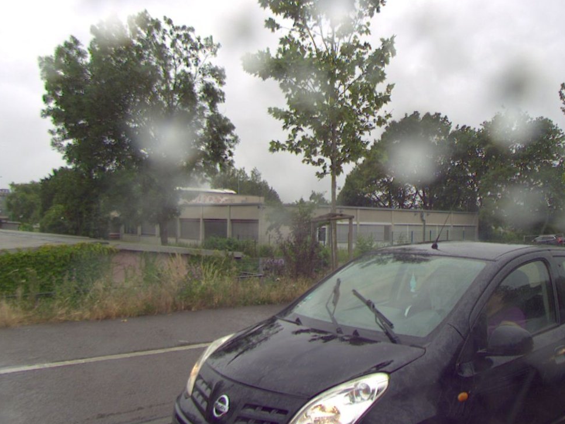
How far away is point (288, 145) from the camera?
40.2 feet

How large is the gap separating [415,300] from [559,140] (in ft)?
221

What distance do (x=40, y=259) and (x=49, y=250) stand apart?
1.14 ft

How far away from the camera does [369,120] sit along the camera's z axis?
1274cm

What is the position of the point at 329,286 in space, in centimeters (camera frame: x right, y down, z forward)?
(33, 49, 395)

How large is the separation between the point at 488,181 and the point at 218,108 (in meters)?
34.6

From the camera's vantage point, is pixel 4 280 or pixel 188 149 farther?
pixel 188 149

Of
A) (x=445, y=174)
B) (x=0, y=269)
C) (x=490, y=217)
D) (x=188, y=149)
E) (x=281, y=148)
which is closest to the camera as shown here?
(x=281, y=148)

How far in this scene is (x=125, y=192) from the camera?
3324 cm

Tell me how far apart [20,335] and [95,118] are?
82.6 ft

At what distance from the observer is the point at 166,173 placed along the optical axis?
119 ft

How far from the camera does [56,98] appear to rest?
103 feet

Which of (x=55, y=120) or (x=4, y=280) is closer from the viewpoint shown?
(x=4, y=280)

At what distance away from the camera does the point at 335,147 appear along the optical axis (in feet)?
45.6

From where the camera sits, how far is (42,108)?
3377 centimetres

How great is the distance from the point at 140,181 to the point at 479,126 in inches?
1968

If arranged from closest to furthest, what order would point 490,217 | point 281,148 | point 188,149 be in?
point 281,148, point 188,149, point 490,217

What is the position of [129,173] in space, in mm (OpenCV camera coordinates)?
(-8210, -2017, 32094)

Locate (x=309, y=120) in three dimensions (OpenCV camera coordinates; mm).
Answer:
(574, -1826, 12165)

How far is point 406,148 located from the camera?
2921 inches

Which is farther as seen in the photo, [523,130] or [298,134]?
[523,130]

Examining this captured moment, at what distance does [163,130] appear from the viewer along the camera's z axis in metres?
37.1

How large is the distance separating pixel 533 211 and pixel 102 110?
45233mm
